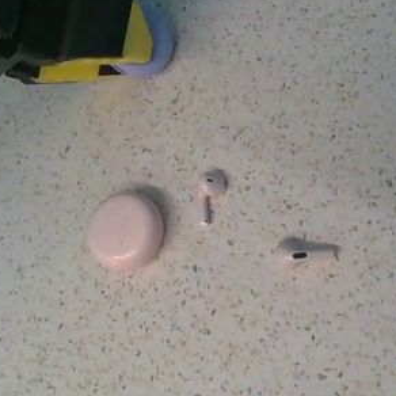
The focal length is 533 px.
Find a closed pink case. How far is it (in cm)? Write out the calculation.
Location: (128, 232)
Edge pixels: (114, 268), (139, 193)
Apparent size = √((139 - 114)² + (268 - 193)²) = 79 px
Actual size ≈ 4.8 cm
Depth = focal length · actual size / apparent size = 533 · 4.8 / 79 = 32.4 cm
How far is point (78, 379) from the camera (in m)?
0.33
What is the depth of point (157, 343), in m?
0.32
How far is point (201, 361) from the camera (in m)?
0.30
